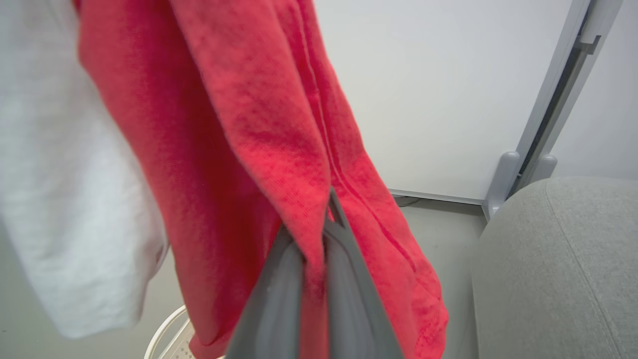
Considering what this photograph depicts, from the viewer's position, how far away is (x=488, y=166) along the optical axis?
615 mm

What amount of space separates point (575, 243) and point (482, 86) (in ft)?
1.260

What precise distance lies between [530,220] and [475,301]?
0.565 ft

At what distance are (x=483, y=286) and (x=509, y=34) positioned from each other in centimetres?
47.0

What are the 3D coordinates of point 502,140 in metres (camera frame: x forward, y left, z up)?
(0.567, -0.446, 0.090)

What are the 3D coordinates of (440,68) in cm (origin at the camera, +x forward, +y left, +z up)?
(52.1, -27.1, 23.8)

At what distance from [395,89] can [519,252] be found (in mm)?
415

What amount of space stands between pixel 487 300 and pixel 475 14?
1.675ft

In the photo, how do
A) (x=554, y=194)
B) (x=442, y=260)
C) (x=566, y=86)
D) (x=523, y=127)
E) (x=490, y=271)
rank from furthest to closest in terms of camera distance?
1. (x=442, y=260)
2. (x=523, y=127)
3. (x=566, y=86)
4. (x=490, y=271)
5. (x=554, y=194)

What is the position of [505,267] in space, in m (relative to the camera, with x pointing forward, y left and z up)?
(0.333, -0.267, -0.127)

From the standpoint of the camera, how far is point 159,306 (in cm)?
57.9

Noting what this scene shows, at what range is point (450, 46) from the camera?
49.2cm

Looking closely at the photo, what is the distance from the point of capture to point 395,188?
74.2 centimetres

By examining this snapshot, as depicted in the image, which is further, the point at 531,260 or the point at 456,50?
the point at 456,50

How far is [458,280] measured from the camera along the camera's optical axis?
57.5 centimetres

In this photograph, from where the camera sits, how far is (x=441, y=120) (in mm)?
586

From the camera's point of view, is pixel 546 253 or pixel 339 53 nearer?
pixel 546 253

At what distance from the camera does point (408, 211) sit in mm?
773

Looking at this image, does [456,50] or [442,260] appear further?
[442,260]

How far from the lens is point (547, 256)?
27.0 centimetres

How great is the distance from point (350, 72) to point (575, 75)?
0.457 meters

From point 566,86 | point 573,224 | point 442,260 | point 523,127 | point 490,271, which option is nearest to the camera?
point 573,224

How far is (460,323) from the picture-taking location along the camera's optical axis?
49.9 centimetres
